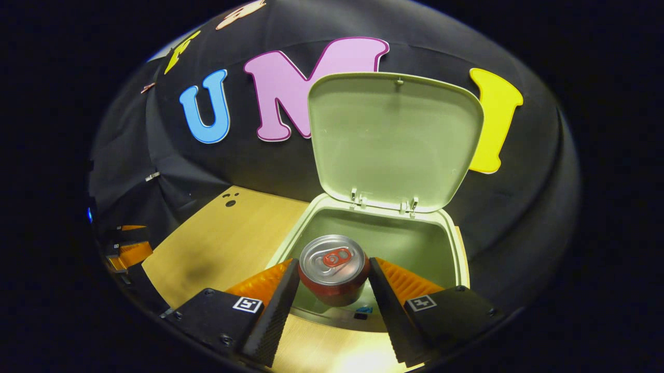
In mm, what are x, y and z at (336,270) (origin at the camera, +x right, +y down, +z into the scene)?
(3, 66, 113)

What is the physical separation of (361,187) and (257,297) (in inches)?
7.47

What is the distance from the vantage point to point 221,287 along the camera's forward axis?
323 mm

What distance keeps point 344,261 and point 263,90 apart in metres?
0.43

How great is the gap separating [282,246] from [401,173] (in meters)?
0.17

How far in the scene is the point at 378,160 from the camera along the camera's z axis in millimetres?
185

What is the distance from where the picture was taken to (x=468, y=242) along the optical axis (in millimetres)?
488

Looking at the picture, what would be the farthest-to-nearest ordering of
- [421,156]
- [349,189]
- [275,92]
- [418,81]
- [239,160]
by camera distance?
[239,160], [275,92], [349,189], [421,156], [418,81]

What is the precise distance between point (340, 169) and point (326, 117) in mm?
78

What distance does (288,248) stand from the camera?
6.63 inches

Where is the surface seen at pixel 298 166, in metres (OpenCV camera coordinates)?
(-0.101, -0.089, 0.485)

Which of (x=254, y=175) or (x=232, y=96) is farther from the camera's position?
(x=254, y=175)

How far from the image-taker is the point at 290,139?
0.41 m

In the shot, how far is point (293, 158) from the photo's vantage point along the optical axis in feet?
1.53

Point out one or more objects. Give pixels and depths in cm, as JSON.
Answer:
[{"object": "pop can", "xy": [334, 269], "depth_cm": 11.3}, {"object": "garbage bin", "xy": [290, 235], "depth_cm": 18.0}]

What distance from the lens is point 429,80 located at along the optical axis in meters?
0.10

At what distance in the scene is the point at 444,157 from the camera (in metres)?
0.15

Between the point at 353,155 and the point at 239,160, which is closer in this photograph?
the point at 353,155
